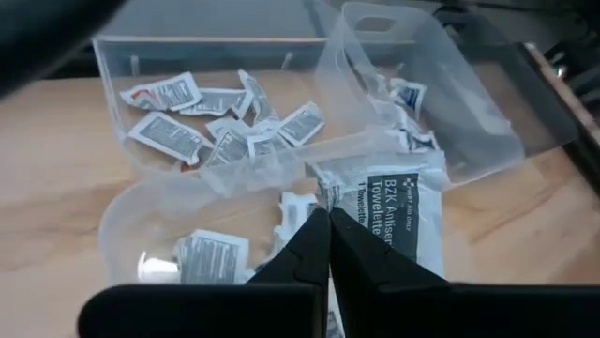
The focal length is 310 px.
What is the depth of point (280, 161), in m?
0.267
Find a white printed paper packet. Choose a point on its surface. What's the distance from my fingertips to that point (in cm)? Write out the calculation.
Where the fingertips would meet: at (330, 225), depth ≈ 11.0 cm
White printed paper packet: at (159, 131), depth ≈ 23.6 cm
Forward = object depth − fingertip depth = 23.6 − 11.0 = 12.6 cm
Right of the fingertips ≈ -12.1 cm
Down from the fingertips ≈ -5.0 cm
Distance = √(forward² + right² + down²) = √(12.6² + (-12.1)² + (-5.0)²) = 18.2 cm
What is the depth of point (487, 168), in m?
0.314
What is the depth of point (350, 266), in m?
0.076
